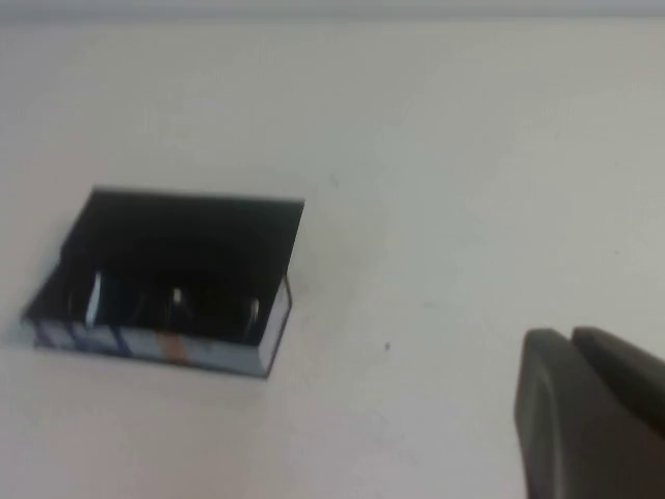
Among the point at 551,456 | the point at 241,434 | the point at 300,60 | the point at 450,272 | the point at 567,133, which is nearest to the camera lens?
the point at 551,456

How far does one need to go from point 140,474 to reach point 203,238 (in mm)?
162

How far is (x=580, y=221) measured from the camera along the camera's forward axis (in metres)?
0.50

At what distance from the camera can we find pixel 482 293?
45.5cm

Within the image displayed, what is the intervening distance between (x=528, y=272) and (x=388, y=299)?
106mm

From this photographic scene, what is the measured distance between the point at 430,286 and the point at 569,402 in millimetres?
382

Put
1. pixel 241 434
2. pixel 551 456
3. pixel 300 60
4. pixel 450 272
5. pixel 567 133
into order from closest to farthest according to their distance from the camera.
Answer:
pixel 551 456 < pixel 241 434 < pixel 450 272 < pixel 567 133 < pixel 300 60

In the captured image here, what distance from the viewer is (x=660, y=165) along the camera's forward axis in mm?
537

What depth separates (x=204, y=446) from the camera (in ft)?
1.27

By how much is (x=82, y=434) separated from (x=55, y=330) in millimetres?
75

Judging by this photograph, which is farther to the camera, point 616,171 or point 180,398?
point 616,171

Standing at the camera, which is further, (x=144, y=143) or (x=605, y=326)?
(x=144, y=143)

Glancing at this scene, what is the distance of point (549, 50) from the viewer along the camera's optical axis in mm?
686

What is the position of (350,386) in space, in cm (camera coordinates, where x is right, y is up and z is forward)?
(1.8, -8.5, 40.8)

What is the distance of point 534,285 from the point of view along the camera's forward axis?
45.6cm

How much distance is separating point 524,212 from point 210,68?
1.347 feet

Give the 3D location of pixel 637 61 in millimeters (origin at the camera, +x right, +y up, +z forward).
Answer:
(325, 202, 653)

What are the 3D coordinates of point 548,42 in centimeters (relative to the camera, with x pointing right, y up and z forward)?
(24.9, 23.8, 69.9)

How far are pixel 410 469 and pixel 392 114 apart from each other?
1.234 ft

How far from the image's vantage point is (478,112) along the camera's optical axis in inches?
24.31

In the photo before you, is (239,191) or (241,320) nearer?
(241,320)

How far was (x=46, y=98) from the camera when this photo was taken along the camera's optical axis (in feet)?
2.33

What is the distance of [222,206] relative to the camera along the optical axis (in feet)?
1.55
